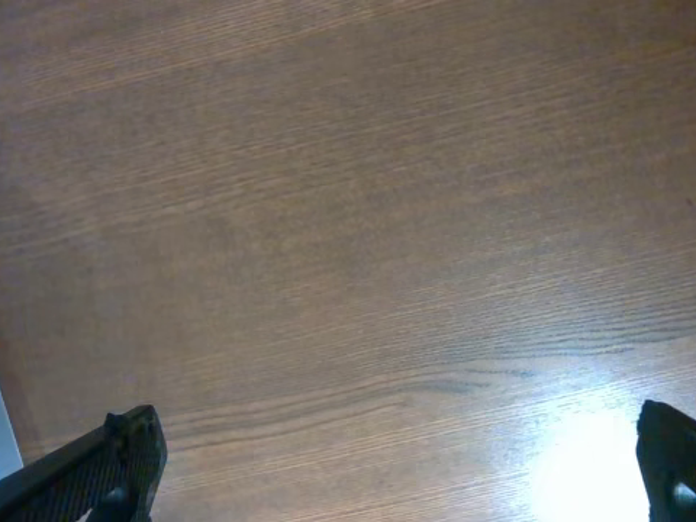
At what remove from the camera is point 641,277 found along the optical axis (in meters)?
0.322

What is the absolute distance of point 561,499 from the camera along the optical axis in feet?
1.106

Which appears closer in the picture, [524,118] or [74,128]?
[524,118]

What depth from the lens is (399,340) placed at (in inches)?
13.40

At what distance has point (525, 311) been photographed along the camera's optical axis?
0.331m

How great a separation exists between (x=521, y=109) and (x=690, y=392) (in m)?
0.242

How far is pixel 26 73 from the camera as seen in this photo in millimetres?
352

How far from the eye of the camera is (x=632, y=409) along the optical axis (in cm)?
32.8

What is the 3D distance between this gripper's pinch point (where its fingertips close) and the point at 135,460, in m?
0.048

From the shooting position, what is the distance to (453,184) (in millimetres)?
330

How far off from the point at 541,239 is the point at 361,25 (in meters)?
0.198

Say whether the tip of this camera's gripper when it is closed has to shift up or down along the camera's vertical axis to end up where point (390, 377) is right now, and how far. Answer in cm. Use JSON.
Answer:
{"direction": "down", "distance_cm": 5.1}

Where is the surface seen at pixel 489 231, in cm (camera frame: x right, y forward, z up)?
(10.2, 32.9, 2.1)

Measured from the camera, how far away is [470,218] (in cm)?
33.0

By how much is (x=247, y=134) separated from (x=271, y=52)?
5.9cm

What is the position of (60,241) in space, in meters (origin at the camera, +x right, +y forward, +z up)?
(-0.207, 0.358, 0.014)

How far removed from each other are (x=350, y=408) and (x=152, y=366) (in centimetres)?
14.8

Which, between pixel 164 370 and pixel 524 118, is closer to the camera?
pixel 524 118

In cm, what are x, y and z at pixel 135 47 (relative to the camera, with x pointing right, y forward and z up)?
(-14.9, 34.3, 15.1)

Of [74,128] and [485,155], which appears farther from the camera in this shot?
[74,128]

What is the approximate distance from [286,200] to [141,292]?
125mm

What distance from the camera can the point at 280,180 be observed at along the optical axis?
1.117 feet

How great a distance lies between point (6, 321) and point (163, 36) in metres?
0.236

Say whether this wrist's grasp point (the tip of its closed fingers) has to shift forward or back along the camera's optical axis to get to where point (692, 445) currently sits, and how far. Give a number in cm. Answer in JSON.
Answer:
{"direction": "back", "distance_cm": 2.3}

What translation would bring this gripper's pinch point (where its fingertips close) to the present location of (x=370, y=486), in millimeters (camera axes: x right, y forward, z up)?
(9, 255, -133)
